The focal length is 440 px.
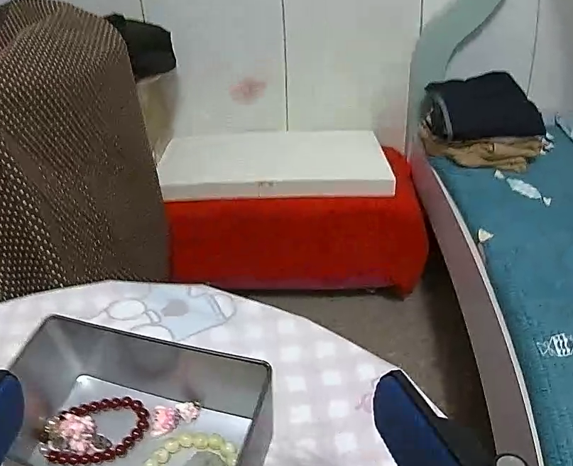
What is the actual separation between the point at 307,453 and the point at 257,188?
894 millimetres

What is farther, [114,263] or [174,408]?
[114,263]

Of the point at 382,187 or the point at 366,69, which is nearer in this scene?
the point at 382,187

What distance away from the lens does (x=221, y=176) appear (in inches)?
43.92

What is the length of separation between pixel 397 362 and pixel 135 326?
3.040 feet

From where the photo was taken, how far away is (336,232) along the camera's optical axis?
43.90 inches

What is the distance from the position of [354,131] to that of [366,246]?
37.8 centimetres

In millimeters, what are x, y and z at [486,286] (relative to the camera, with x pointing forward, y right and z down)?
(783, 390, 96)

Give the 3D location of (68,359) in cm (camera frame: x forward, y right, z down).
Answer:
(25.5, -14.2, 8.4)

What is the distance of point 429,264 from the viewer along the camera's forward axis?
1327 mm

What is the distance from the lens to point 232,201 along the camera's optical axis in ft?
3.591

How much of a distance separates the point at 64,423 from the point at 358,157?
1.050 meters

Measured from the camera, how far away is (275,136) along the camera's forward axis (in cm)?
129.2

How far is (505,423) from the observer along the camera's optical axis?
63.0cm

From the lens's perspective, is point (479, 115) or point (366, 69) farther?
point (366, 69)

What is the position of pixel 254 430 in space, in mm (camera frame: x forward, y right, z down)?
(187, -12, 90)

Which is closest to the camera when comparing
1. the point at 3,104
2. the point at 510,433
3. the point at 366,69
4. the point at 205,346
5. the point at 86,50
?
the point at 205,346

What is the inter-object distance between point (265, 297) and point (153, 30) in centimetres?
80.8

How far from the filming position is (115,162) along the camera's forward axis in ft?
2.721

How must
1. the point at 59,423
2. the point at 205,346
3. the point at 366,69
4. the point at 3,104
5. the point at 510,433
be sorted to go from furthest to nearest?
the point at 366,69 > the point at 510,433 > the point at 3,104 > the point at 205,346 > the point at 59,423

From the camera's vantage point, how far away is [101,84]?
76.2cm

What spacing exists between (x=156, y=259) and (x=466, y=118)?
844mm

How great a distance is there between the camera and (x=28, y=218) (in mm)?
574
